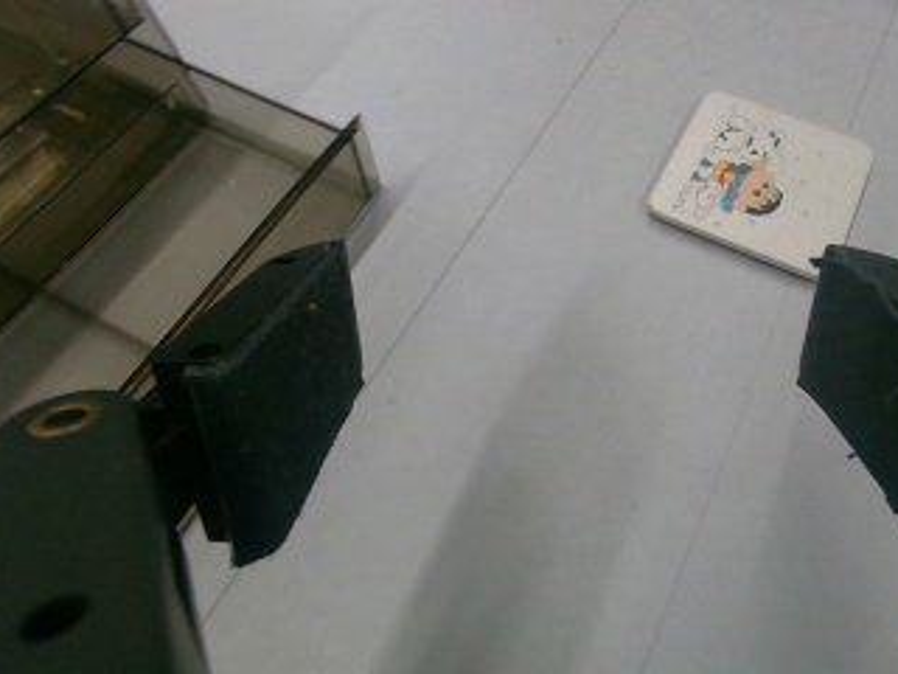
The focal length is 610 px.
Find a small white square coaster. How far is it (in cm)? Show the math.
Pixel: (761, 178)
Opposite edges: (676, 146), (851, 216)
Apparent span = √((851 - 676)² + (216 - 146)²) = 188 px
Physical span ≈ 5.7 cm
Depth = focal length × physical span / apparent span = 610 × 5.7 / 188 = 18.5 cm
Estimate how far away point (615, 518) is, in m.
0.144
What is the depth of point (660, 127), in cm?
20.2
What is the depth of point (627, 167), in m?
0.194
